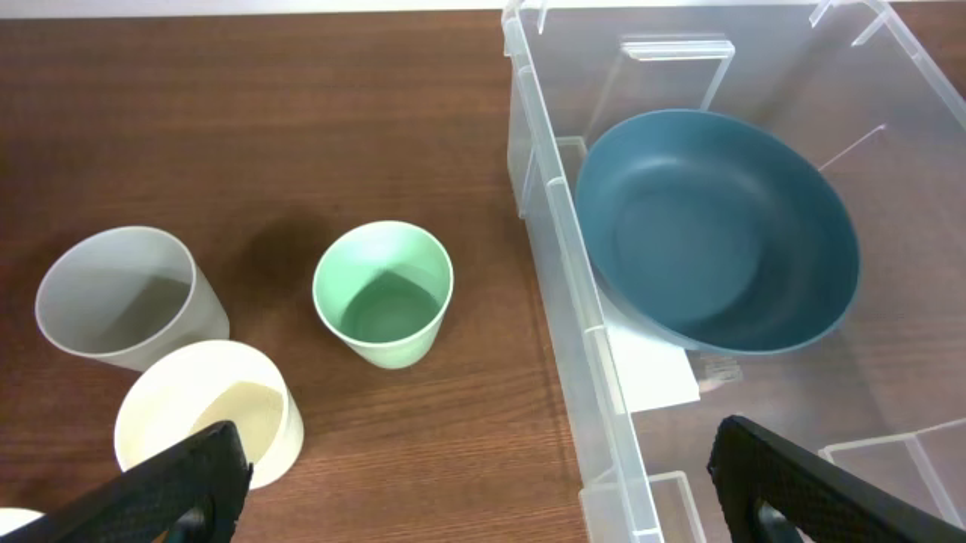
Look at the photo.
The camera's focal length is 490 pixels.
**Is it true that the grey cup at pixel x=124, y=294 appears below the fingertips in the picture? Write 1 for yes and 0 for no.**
0.

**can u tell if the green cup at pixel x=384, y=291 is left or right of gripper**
Going by the photo, left.

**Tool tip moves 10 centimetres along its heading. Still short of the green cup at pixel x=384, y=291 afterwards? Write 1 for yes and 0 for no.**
1

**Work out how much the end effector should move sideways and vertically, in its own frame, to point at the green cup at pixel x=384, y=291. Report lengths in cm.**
To line the gripper up with the green cup at pixel x=384, y=291 in its own frame, it should move 7.0 centimetres to the left and 9.1 centimetres down.

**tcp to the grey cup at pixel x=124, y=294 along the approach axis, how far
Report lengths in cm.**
Still 19.5 centimetres.

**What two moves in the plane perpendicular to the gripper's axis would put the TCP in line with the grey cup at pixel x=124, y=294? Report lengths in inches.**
In the gripper's own frame, pointing the fingers straight at the grey cup at pixel x=124, y=294 calls for a shift of 8.8 inches to the left and 2.9 inches down.

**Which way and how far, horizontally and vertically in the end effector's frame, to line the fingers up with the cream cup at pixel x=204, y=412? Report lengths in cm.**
In the end effector's frame, pointing the fingers straight at the cream cup at pixel x=204, y=412 calls for a shift of 16.6 centimetres to the left and 13.1 centimetres down.

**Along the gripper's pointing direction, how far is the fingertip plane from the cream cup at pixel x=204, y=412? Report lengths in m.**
Approx. 0.153 metres.

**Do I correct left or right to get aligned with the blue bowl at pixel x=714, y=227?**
It's right for the blue bowl at pixel x=714, y=227.

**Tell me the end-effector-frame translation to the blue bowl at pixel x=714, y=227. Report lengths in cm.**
The hand-frame displacement from the fingertips to the blue bowl at pixel x=714, y=227 is 19.2 centimetres to the right, 7.3 centimetres down and 31.2 centimetres forward.

